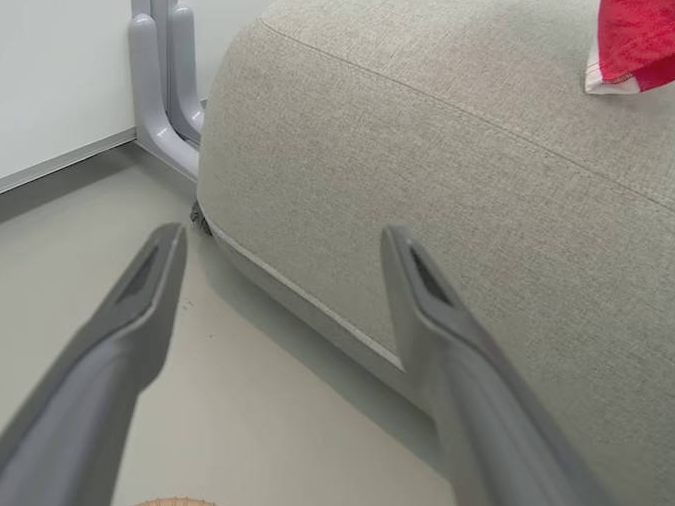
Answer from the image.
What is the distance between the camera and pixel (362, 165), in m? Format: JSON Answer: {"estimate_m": 0.360}
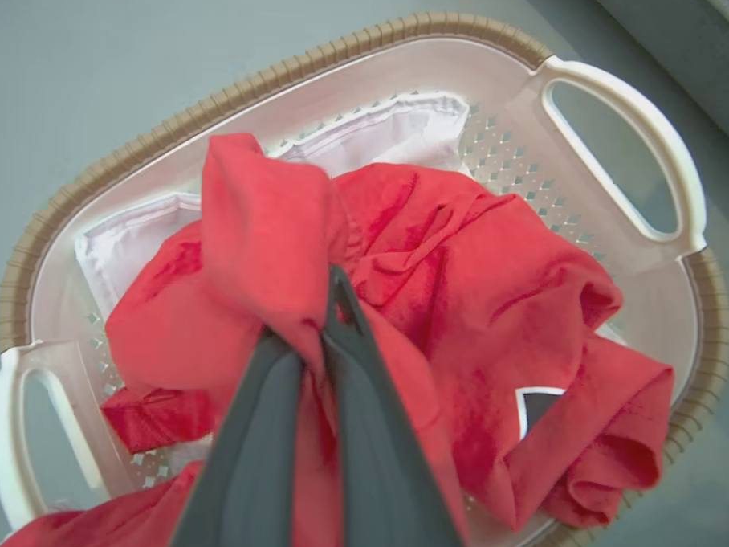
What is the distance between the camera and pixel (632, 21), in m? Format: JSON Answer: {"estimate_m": 0.360}
